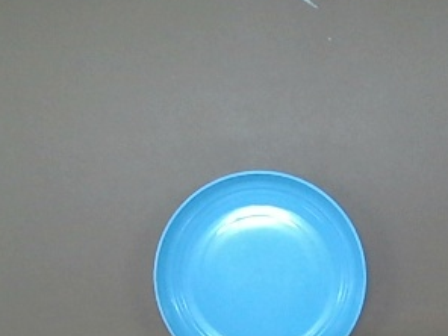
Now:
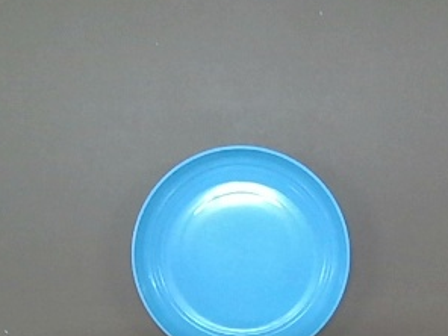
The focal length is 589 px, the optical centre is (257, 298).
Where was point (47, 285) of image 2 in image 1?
[75, 311]
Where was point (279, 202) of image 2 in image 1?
[295, 223]
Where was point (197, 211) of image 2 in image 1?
[216, 234]
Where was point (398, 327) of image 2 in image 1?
out of view
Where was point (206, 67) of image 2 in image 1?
[220, 96]
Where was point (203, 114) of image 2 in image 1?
[219, 141]
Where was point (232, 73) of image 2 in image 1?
[245, 101]
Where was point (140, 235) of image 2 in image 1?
[161, 260]
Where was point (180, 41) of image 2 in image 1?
[195, 73]
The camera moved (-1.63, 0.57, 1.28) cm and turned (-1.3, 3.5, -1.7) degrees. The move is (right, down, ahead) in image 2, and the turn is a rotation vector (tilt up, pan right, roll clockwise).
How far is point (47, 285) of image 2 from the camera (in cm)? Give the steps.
In image 1: (75, 311)
Lens distortion: small
Without the rotation = (75, 311) rotated by (1.3, -3.5, 1.7) degrees = (35, 292)
Parallax in x = 35 − 47 = -12 px
Pixels from centre = 35 − 257 = -222 px
Depth = (focal length × move right − pixels from centre × move ahead) / parallax = (589 × (-1.63) − (-222) × 1.28) / (-12) = (-960.07 − (-284.16)) / (-12) = -675.91 / (-12) = 56.3 cm
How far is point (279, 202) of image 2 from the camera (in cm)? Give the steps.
In image 1: (295, 223)
Lens distortion: small
Without the rotation = (295, 223) rotated by (1.3, -3.5, 1.7) degrees = (261, 210)
Parallax in x = 261 − 279 = -18 px
Pixels from centre = 261 − 257 = 4 px
Depth = (focal length × move right − pixels from centre × move ahead) / parallax = (589 × (-1.63) − 4 × 1.28) / (-18) = (-960.07 − 5.12) / (-18) = -965.19 / (-18) = 53.6 cm
